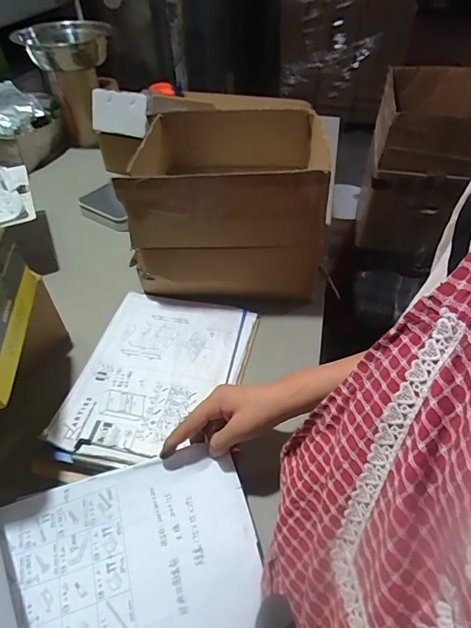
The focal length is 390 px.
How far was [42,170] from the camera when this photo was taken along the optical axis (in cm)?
103.9

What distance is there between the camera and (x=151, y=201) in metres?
0.57

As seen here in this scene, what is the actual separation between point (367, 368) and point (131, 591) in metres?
0.35

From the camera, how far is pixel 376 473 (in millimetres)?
220

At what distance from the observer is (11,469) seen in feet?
1.69

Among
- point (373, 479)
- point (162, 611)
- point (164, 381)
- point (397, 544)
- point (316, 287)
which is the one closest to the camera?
point (397, 544)

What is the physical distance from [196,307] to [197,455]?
11.03 inches

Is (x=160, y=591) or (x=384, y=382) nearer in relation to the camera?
(x=384, y=382)

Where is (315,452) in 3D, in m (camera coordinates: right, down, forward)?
(0.056, 0.096, 0.274)

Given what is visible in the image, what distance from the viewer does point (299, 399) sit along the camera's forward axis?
0.44 metres

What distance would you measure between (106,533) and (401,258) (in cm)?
107.6

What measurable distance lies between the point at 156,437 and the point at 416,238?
1.00 m

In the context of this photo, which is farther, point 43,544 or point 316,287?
point 316,287

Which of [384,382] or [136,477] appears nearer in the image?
[384,382]

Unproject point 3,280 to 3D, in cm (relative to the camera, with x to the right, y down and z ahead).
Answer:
(-27.2, -3.9, 46.1)

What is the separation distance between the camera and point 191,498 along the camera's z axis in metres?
0.45

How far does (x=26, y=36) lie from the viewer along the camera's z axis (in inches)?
44.12

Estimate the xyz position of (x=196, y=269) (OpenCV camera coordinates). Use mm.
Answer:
(-64, -74, 640)

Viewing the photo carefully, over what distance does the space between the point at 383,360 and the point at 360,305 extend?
0.86 metres

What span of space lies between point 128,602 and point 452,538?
359 millimetres

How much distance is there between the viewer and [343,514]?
0.765ft

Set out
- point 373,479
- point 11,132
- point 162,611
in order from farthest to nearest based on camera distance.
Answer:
1. point 11,132
2. point 162,611
3. point 373,479

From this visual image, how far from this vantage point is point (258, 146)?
2.524 feet
